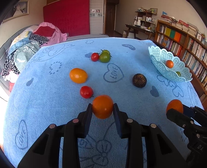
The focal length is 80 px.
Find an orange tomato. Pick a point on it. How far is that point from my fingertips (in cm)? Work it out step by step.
Where the fingertips would meet: at (102, 106), depth: about 13.1 cm
Orange tomato: at (102, 106), depth: about 10.5 cm
Forward = object depth - fingertip depth = 10.5 - 13.1 = -2.6 cm
Right of the fingertips: about 0.0 cm
Down from the fingertips: about -0.6 cm
Total distance = sqrt(forward^2 + right^2 + down^2) = sqrt((-2.6)^2 + 0.0^2 + (-0.6)^2) = 2.7 cm
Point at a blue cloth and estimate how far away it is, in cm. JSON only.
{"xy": [38, 103], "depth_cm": 14.0}
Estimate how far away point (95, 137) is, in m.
0.116
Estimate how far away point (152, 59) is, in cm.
21.3
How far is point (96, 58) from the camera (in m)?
0.240
